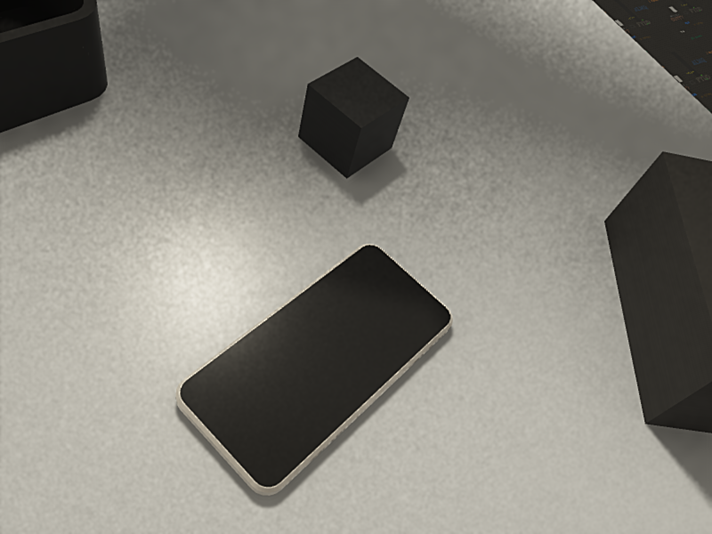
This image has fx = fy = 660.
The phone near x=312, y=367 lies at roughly 337 mm from the camera.
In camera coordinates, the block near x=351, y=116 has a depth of 391 mm.
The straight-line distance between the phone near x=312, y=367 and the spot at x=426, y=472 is 77 mm.
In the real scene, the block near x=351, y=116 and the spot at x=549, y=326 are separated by 171 mm, point to point.
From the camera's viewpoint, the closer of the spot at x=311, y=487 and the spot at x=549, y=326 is the spot at x=311, y=487.
